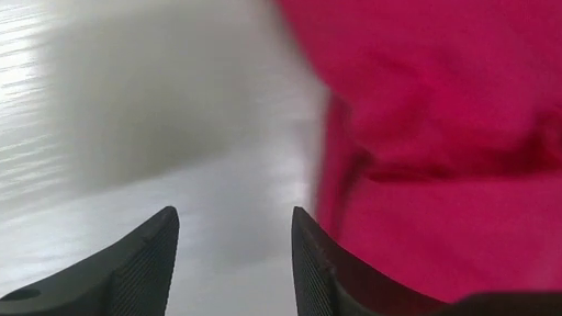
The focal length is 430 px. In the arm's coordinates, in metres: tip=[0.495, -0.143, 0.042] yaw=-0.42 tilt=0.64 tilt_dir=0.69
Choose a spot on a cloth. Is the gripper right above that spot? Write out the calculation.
Cloth: pixel (445, 14)
Spot straight below the gripper: (215, 190)
Offset right in the picture ≈ 0.086 m
Offset up in the picture ≈ 0.068 m
Picture right, in the arm's axes = (cos(yaw), sin(yaw)) = (cos(-0.42), sin(-0.42)) = (0.913, -0.408)
Picture up, in the arm's axes = (-sin(yaw), cos(yaw)) = (0.408, 0.913)
Move = offset right × picture right + offset up × picture up = 0.086 × (0.913, -0.408) + 0.068 × (0.408, 0.913) = (0.106, 0.027) m
Goal = tip + move = (0.495, -0.143) + (0.106, 0.027) = (0.601, -0.116) m
Length of the move = √(0.106² + 0.027²) = 0.109 m
Lined up (within 0.02 m)? 0.109 ≥ 0.02, so no
